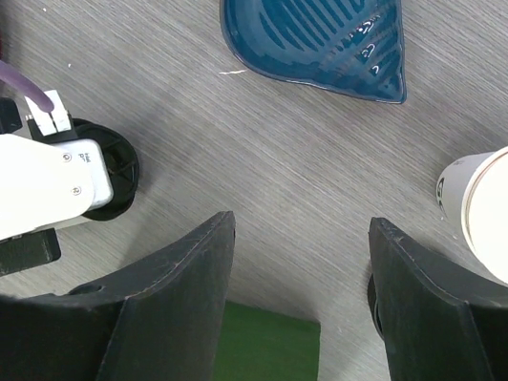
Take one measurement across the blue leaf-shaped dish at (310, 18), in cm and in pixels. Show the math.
Real size: about 14.8 cm
Edges: (222, 27), (401, 27)
Size in pixels = 401 - 222 = 179 px
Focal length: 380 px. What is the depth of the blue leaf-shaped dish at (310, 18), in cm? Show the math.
Depth = focal length * real size / size in pixels = 380 * 14.8 / 179 = 31.4 cm
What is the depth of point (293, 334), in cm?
32.8
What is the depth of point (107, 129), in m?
0.317
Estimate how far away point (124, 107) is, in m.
0.354
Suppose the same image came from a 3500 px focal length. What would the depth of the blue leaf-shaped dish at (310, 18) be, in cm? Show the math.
Depth = focal length * real size / size in pixels = 3500 * 14.8 / 179 = 289.4 cm
